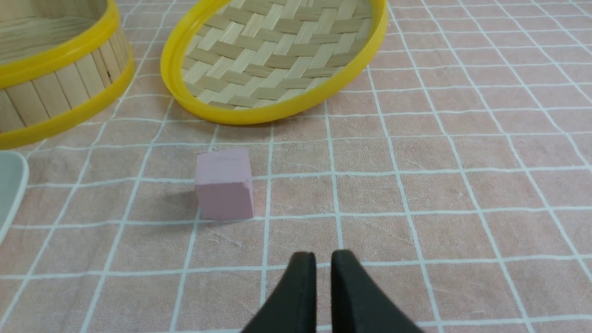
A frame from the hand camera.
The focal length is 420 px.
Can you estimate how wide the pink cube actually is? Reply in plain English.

Around 3.6 cm, I'd say.

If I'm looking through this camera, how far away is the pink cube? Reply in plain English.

I'd say 27.6 cm.

